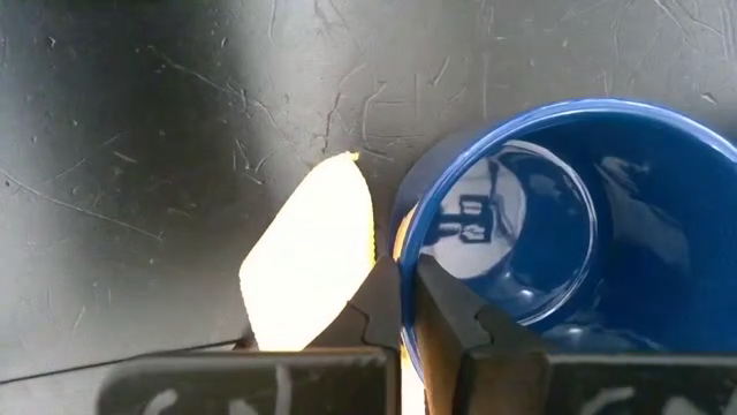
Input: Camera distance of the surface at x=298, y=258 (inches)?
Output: 6.8
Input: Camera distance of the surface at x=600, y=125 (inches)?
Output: 4.4
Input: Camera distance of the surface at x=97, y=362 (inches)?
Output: 7.8
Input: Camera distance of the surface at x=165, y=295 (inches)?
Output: 7.6
